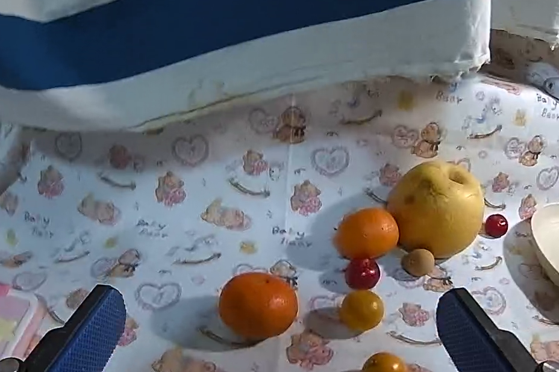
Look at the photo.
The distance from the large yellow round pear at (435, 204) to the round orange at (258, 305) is 16.3 centimeters.
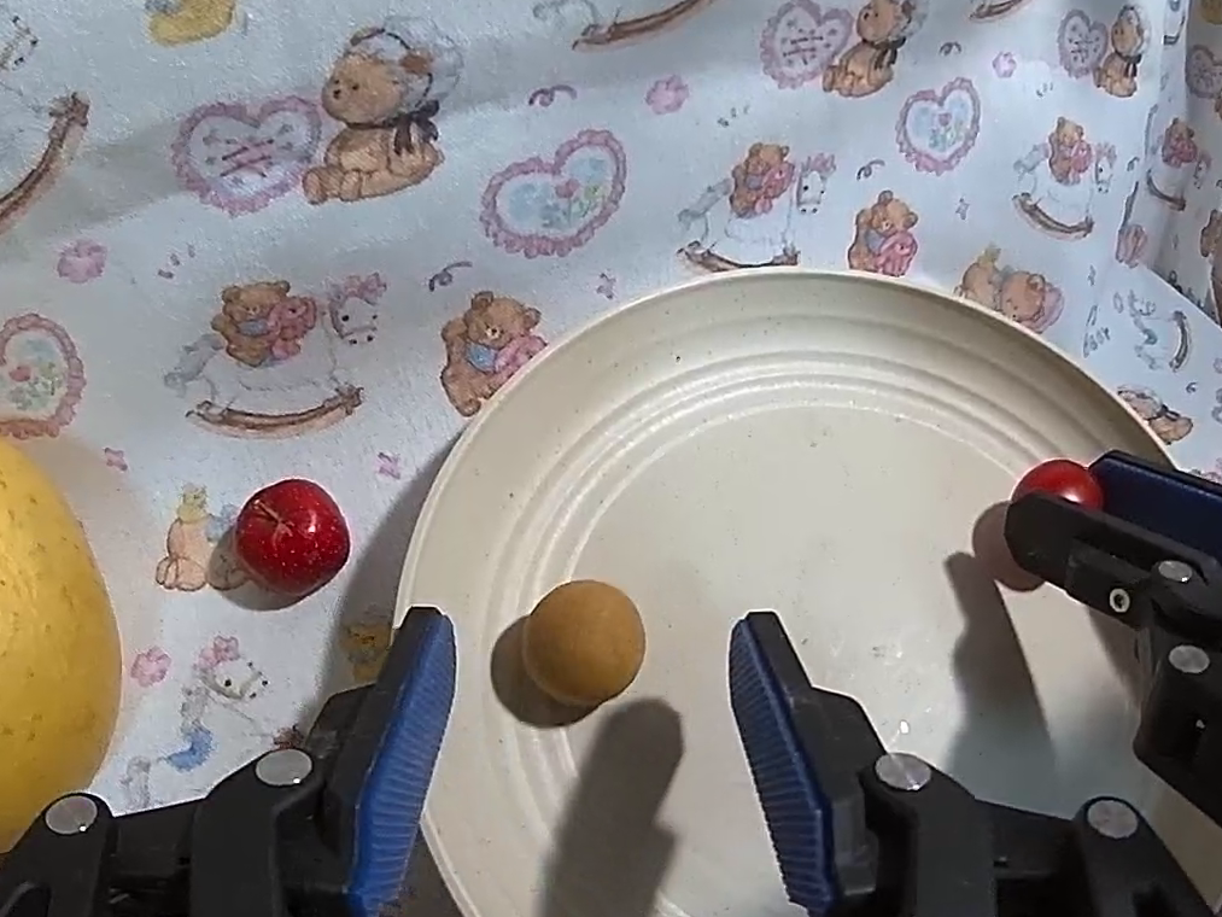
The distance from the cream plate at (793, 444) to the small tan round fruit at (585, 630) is 7.6 centimeters.
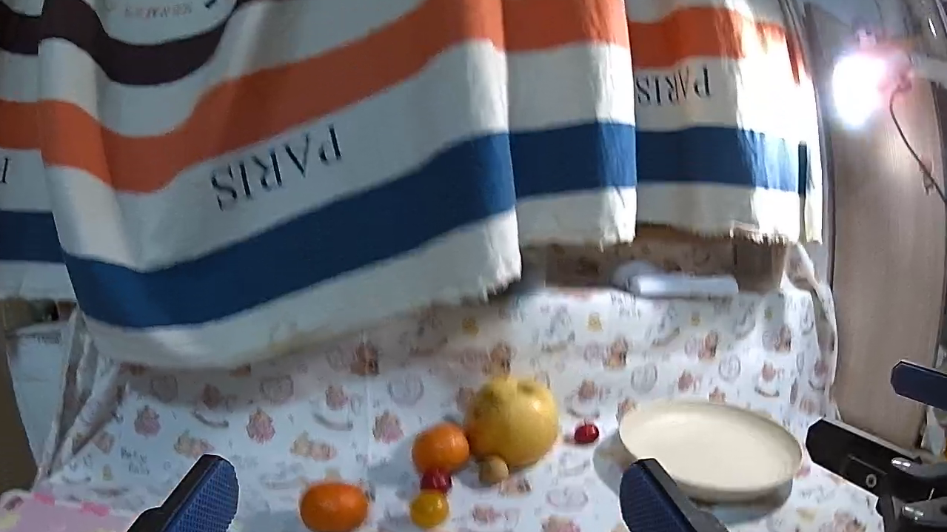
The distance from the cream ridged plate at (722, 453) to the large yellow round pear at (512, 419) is 22.5 centimeters.
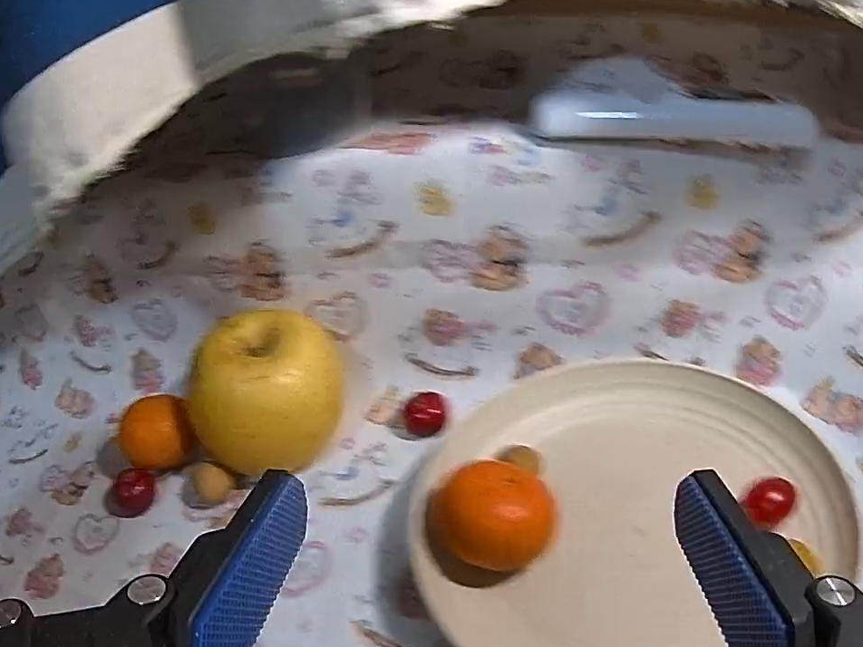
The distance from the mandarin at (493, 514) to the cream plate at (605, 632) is 6.7 centimeters.
